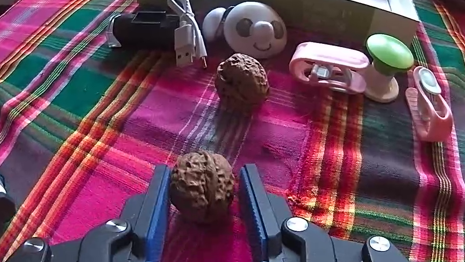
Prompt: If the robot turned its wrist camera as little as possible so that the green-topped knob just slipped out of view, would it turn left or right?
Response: Left

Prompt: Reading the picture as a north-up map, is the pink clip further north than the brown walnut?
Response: Yes

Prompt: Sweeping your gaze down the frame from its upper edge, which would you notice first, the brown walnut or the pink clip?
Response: The pink clip

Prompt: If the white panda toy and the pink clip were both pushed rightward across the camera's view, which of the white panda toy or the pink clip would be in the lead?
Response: The pink clip

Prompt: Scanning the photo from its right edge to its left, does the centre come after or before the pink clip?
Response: After

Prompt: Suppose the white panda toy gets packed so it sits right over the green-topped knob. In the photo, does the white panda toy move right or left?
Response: Right

